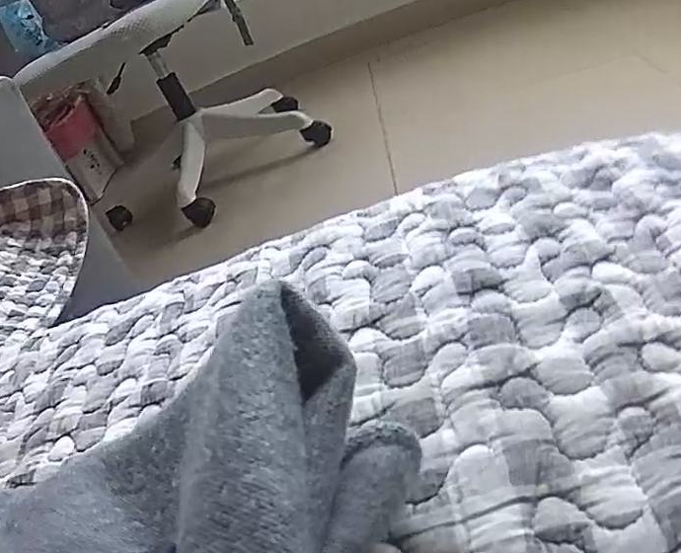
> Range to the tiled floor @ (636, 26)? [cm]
164.4 cm.
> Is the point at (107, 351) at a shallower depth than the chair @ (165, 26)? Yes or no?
Yes.
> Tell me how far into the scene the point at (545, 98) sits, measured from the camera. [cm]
146.6 cm.
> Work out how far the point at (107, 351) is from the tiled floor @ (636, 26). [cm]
168.9 cm.
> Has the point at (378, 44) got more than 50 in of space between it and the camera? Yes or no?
Yes.
